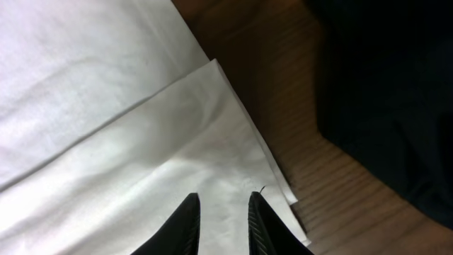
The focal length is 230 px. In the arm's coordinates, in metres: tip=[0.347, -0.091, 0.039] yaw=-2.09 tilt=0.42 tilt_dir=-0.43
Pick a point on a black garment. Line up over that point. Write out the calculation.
Black garment: pixel (384, 95)
Spot straight below the gripper: (227, 181)
Gap right in the image ≈ 0.076 m
Gap up in the image ≈ 0.051 m
Image right, in the arm's axes = (cos(yaw), sin(yaw)) = (cos(-2.09), sin(-2.09)) = (-0.496, -0.868)
Image up, in the arm's axes = (-sin(yaw), cos(yaw)) = (0.868, -0.496)
Move = gap right × image right + gap up × image up = 0.076 × (-0.496, -0.868) + 0.051 × (0.868, -0.496) = (0.007, -0.091) m
Target = tip + move = (0.347, -0.091) + (0.007, -0.091) = (0.354, -0.182) m
Distance to move = √(0.007² + (-0.091)²) = 0.091 m
Already lined up (within 0.02 m)? 0.091 ≥ 0.02, so no
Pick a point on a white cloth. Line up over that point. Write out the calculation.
White cloth: pixel (93, 204)
Spot straight below the gripper: (227, 181)
Gap right in the image ≈ -0.084 m
Gap up in the image ≈ -0.016 m
Image right, in the arm's axes = (cos(yaw), sin(yaw)) = (cos(-2.09), sin(-2.09)) = (-0.496, -0.868)
Image up, in the arm's axes = (-sin(yaw), cos(yaw)) = (0.868, -0.496)
Move = gap right × image right + gap up × image up = -0.084 × (-0.496, -0.868) + (-0.016) × (0.868, -0.496) = (0.028, 0.081) m
Target = tip + move = (0.347, -0.091) + (0.028, 0.081) = (0.375, -0.010) m
Distance to move = √(0.028² + 0.081²) = 0.086 m
Already lined up (within 0.02 m)? 0.086 ≥ 0.02, so no
